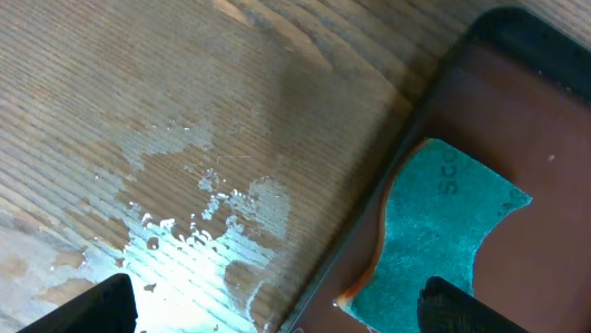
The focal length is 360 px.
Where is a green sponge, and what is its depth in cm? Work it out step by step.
Position in the image: (451, 199)
Edge pixels: (374, 328), (479, 162)
Size in pixels = sqrt((479 - 374)^2 + (328 - 162)^2) = 196 px
True size ≈ 11.3 cm
Depth = focal length * true size / size in pixels = 360 * 11.3 / 196 = 20.8 cm
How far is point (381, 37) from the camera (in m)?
0.235
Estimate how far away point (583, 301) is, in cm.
24.1
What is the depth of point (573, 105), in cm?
23.7
